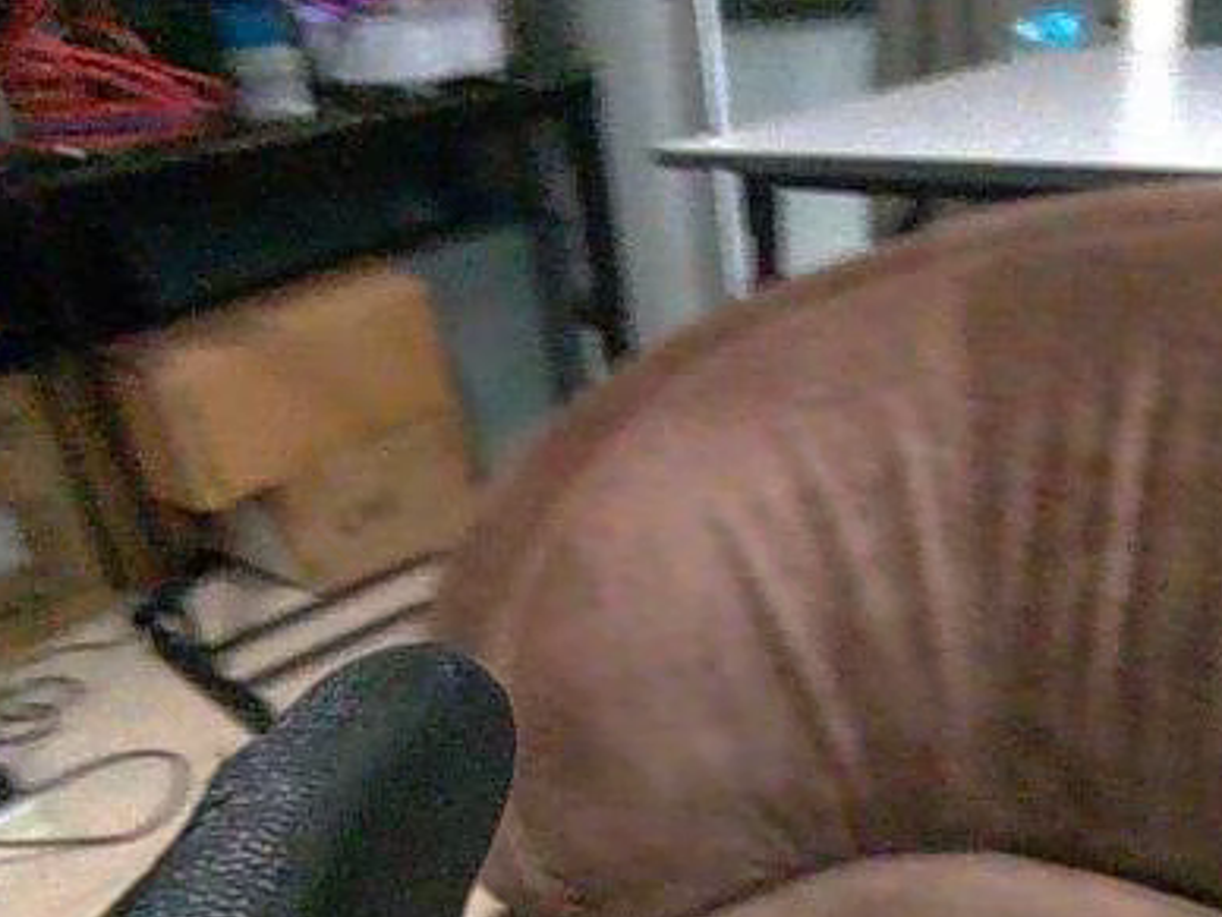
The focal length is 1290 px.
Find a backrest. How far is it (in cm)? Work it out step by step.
Pixel: (930, 556)
Edge pixels: (960, 228), (982, 845)
Span in the image = sqrt((982 - 960)^2 + (845 - 228)^2) = 617 px
Actual span: about 36.6 cm
Depth = focal length * actual span / span in the image = 1290 * 36.6 / 617 = 76.5 cm
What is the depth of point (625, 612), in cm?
69.0
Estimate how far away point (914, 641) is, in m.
0.733
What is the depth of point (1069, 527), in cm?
70.0
